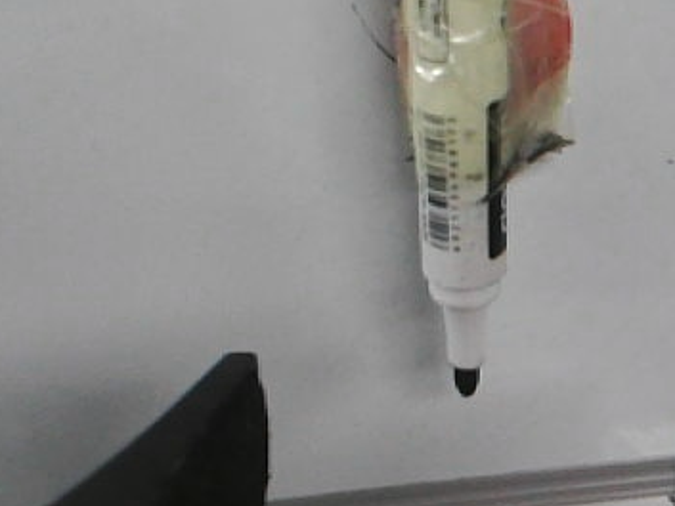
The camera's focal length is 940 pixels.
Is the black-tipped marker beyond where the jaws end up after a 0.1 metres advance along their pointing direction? No
